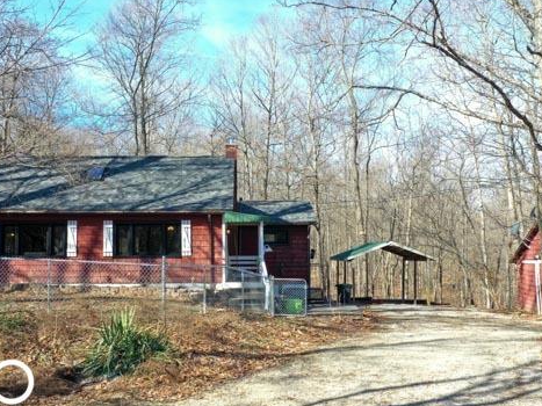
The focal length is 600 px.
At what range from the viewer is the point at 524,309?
93.6 ft

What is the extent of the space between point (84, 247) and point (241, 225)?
21.5ft

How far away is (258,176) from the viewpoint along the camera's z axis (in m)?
43.8

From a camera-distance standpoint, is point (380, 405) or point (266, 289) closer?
point (380, 405)

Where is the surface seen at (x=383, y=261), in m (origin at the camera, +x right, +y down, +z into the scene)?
(8.89, 4.64, 47.60)

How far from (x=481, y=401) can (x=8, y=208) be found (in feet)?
53.9

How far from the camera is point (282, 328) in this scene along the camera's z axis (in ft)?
45.8

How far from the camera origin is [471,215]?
45.1m

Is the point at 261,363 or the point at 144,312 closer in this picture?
the point at 261,363

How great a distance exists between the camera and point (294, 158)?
4102 centimetres

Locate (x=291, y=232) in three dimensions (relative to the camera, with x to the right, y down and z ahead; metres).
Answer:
(0.88, 1.26, 25.51)

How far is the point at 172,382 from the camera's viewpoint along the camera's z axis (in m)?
9.12

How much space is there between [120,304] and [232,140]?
31.2 meters

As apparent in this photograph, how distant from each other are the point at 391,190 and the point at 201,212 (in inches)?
1140

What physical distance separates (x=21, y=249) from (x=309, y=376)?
14.0 m

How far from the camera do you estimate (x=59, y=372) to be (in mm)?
9367

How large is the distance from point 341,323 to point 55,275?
9.51 m

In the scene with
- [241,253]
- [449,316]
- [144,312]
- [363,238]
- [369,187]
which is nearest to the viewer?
[144,312]

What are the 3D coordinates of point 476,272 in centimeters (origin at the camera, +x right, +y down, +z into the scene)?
(1296, 437, 3820)

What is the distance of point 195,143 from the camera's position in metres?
45.4

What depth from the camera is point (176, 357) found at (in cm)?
999

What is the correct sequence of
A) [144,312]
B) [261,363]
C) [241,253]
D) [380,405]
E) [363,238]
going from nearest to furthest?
[380,405] → [261,363] → [144,312] → [241,253] → [363,238]
